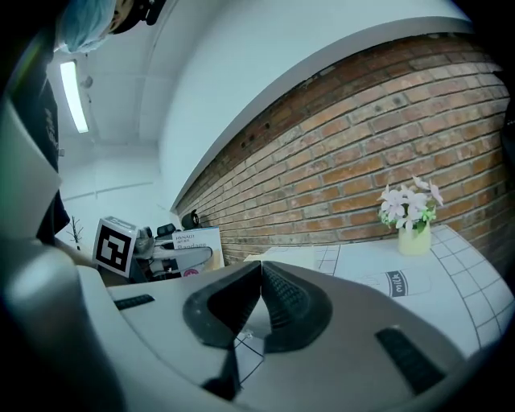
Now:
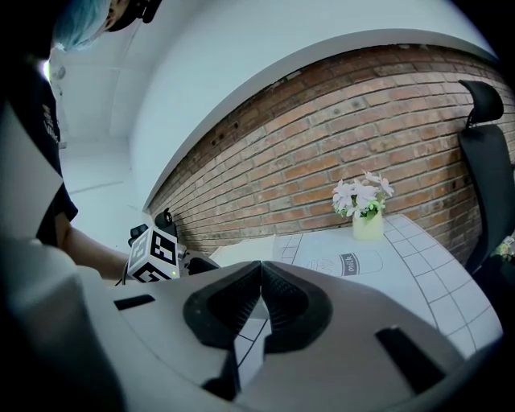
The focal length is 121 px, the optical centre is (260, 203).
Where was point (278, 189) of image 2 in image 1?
[315, 194]
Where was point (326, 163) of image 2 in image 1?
[370, 166]
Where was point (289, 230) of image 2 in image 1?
[324, 240]
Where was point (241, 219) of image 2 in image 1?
[270, 225]
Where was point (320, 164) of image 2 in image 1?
[364, 167]
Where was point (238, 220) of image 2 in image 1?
[268, 226]
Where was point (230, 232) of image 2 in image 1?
[258, 238]
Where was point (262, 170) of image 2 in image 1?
[297, 174]
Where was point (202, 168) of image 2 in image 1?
[231, 171]
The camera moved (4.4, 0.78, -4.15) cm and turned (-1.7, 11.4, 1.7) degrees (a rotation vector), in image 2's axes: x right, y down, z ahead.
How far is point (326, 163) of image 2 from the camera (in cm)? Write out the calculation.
Match in image 1: (370, 166)
Lens distortion: too large to triangulate
Estimated depth ≈ 43.3 cm
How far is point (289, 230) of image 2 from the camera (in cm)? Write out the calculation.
Match in image 1: (324, 240)
Lens distortion: too large to triangulate
Estimated depth ≈ 58.1 cm
